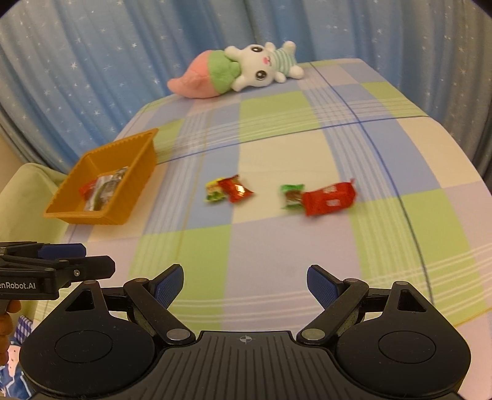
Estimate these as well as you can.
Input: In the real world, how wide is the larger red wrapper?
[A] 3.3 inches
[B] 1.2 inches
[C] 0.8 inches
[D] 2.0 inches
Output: [B] 1.2 inches
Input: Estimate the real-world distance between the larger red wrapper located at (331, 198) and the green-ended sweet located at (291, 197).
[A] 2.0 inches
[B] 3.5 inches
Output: [A] 2.0 inches
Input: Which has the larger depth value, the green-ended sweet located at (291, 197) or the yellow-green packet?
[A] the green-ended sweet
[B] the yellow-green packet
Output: [B] the yellow-green packet
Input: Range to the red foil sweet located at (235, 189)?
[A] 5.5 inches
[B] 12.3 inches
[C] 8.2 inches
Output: [B] 12.3 inches
